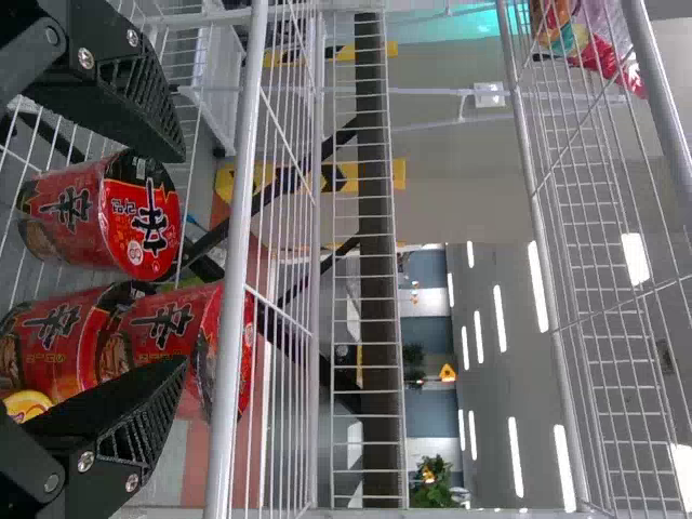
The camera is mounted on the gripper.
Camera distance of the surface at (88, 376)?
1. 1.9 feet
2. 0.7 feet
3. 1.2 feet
3
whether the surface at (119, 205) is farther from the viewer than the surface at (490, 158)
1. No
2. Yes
1
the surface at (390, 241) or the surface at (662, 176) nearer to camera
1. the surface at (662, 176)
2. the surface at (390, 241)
2
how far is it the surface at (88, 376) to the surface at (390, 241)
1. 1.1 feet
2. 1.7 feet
1
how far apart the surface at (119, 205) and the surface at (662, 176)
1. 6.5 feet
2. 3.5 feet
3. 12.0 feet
1
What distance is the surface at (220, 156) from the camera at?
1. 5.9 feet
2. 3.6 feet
1
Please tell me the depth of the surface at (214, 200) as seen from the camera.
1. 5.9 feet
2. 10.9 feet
1
